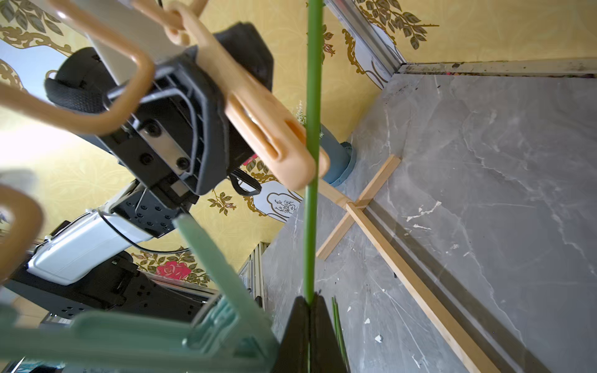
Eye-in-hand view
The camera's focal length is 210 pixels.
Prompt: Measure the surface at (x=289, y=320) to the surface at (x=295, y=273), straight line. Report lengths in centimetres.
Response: 50.1 centimetres.

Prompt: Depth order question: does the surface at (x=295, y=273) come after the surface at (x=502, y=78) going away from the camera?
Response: Yes.

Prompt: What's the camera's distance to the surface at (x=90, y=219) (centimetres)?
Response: 24.9 centimetres.

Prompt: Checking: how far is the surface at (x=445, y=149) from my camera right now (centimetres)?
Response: 37.6 centimetres.

